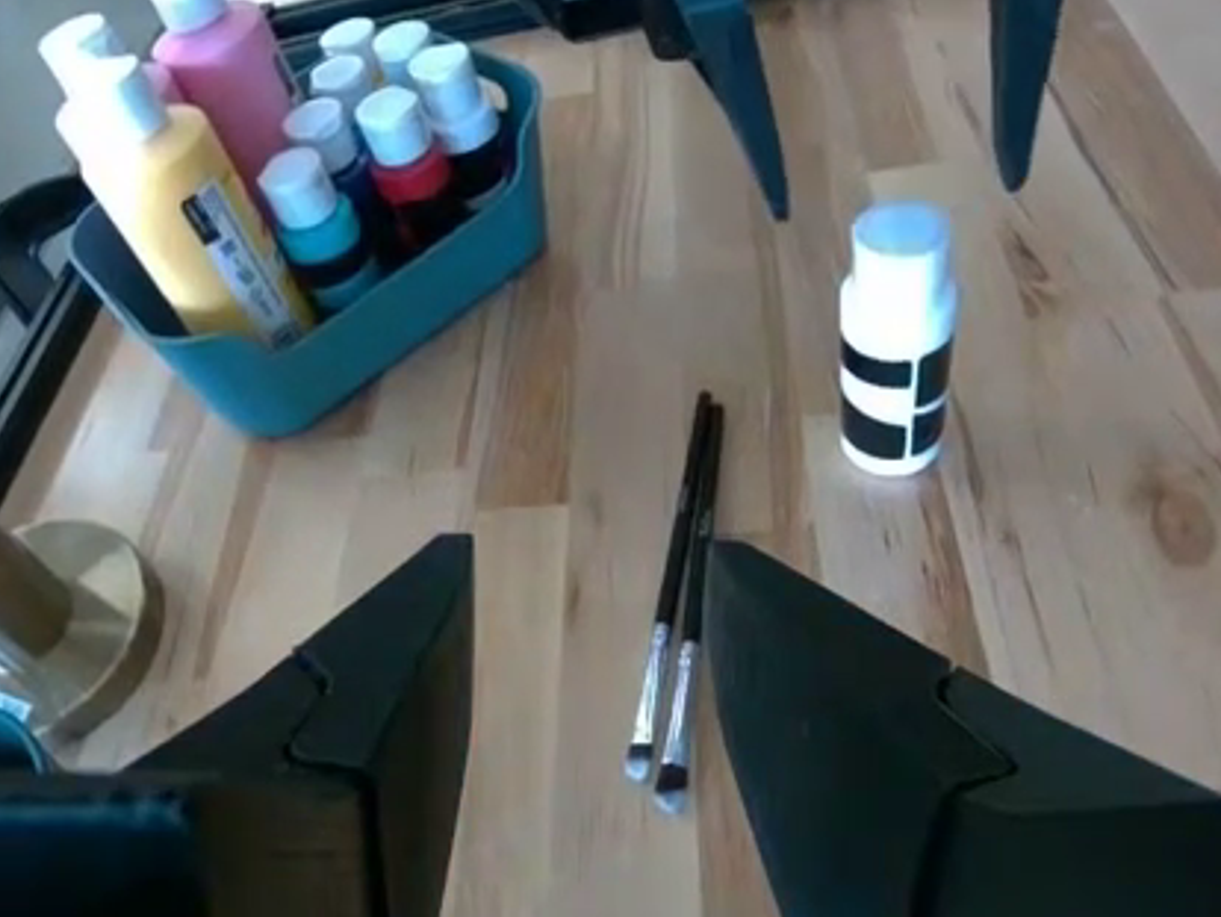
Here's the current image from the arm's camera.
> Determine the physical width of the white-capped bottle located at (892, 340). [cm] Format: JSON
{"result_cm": 3.2}
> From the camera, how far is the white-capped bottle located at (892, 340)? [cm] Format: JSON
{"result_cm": 28.8}
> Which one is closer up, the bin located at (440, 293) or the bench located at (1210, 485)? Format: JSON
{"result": "bench"}
